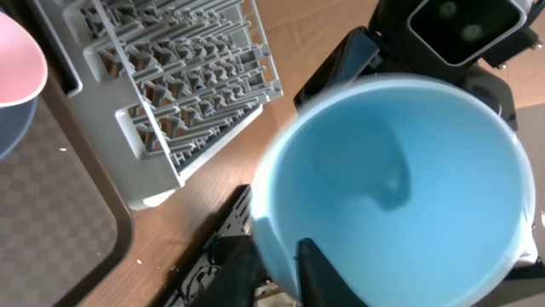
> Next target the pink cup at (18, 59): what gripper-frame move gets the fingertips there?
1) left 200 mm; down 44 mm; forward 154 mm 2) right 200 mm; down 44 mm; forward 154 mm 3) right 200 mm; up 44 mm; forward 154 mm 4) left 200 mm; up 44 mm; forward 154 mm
4) left 200 mm; up 44 mm; forward 154 mm
